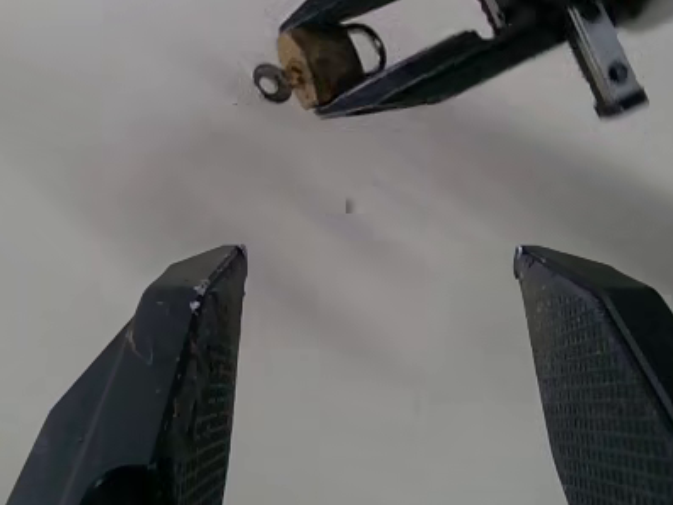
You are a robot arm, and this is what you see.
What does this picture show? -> A robot gripper's view of a pale surface, with another dark gripper at the top holding a small tan object that has metal rings.
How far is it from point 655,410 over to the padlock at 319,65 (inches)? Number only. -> 6.1
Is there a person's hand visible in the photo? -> No, none is visible.
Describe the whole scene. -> Two dark jaws with textured inner faces stand open at the lower left and lower right of the view. At the top, another dark gripper holds a small tan or brassy object with a dark loop on one side and a ring on the other. The background is a plain, pale surface with soft shadows and a small dark mark.
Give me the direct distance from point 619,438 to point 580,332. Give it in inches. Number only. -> 0.5
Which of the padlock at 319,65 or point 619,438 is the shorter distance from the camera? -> point 619,438
